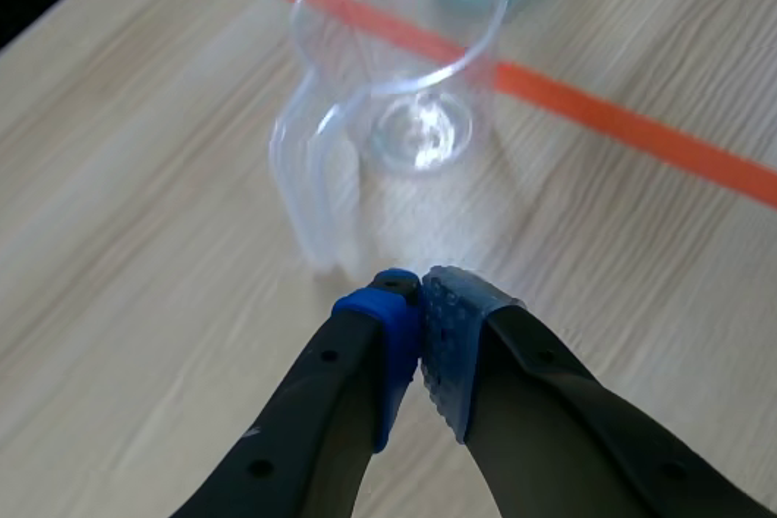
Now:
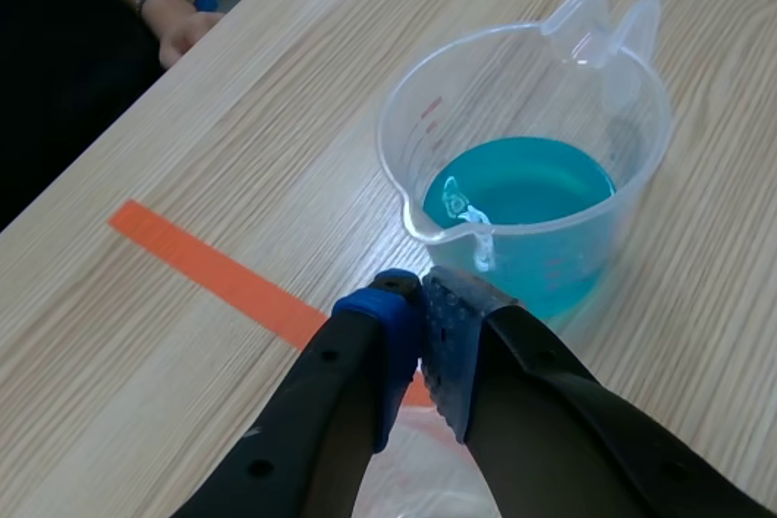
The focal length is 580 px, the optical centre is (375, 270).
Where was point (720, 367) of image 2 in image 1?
[609, 12]
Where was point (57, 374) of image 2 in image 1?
[154, 41]
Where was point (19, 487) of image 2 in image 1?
[132, 101]
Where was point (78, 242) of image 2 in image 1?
out of view
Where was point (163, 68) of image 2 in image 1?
out of view
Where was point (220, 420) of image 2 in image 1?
[274, 57]
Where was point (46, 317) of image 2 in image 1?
[142, 11]
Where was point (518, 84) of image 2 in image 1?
out of view
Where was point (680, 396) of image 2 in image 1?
[581, 28]
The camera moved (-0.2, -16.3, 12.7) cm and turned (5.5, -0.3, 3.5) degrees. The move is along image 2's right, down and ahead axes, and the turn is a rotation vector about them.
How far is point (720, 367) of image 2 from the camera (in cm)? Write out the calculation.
In image 1: (609, 12)
Lens distortion: small
Corrected for the turn = (609, 12) rotated by (-5.5, 0.3, -3.5) degrees = (590, 63)
Disparity in y = 63 - 367 = -304 px
Pixels from centre = 63 - 270 = -207 px
Depth = (focal length * move down - pixels from centre * move ahead) / disparity = (580 * (-16.3) - (-207) * 12.7) / (-304) = (-9454 - (-2628.9)) / (-304) = -6825.1 / (-304) = 22.5 cm
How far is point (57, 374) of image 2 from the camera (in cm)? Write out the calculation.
In image 1: (154, 41)
Lens distortion: small
Corrected for the turn = (154, 41) rotated by (-5.5, 0.3, -3.5) degrees = (153, 117)
Disparity in y = 117 - 374 = -257 px
Pixels from centre = 117 - 270 = -153 px
Depth = (focal length * move down - pixels from centre * move ahead) / disparity = (580 * (-16.3) - (-153) * 12.7) / (-257) = (-9454 - (-1943.1)) / (-257) = -7510.9 / (-257) = 29.2 cm
